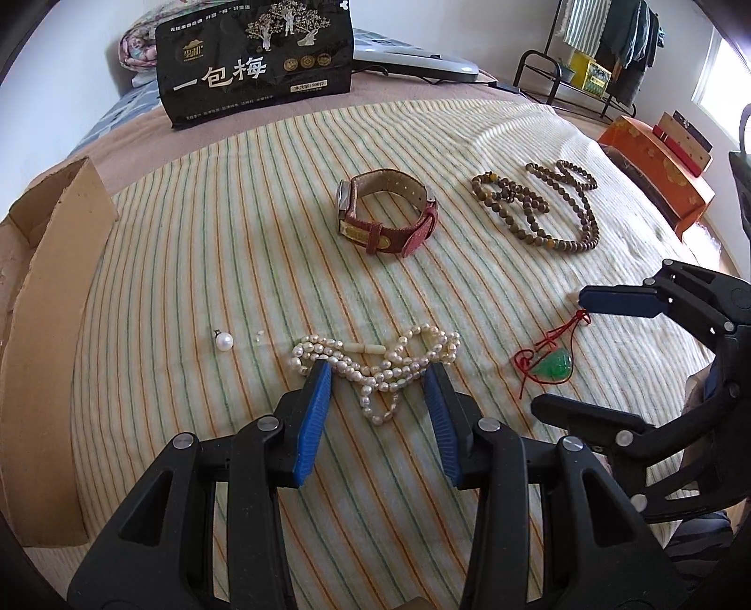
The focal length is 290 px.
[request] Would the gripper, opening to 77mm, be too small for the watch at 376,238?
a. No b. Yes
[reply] a
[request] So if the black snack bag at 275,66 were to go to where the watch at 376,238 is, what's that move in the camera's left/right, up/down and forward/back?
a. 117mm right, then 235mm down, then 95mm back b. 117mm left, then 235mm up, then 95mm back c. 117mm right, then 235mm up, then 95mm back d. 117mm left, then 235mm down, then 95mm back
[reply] a
